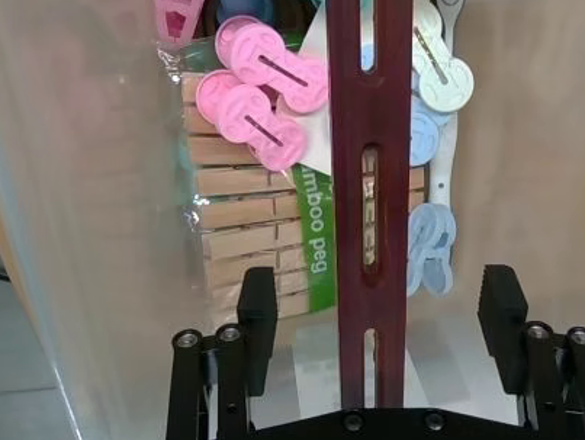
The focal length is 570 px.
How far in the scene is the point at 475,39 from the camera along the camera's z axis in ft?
0.953

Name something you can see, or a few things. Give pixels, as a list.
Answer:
- bar (366, 170)
- basket wall (67, 198)

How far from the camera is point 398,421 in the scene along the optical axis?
12.1cm

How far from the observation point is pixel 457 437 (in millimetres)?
116

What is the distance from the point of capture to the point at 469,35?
29.0 centimetres

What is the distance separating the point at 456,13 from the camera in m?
0.280

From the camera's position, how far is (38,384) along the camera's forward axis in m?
0.983

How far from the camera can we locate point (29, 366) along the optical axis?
3.183 feet
